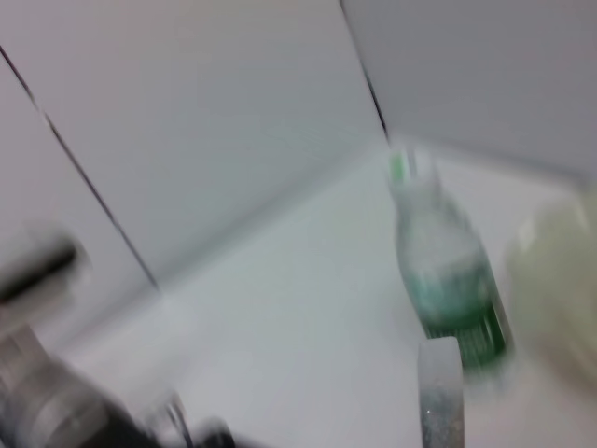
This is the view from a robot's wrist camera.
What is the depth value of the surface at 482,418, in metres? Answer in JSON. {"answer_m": 0.419}
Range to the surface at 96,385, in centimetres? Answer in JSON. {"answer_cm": 67.3}
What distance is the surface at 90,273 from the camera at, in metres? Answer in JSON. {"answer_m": 0.757}
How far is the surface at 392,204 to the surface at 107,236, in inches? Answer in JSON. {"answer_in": 14.8}
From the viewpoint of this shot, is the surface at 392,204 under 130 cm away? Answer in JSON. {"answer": true}
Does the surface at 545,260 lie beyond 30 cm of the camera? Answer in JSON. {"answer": true}
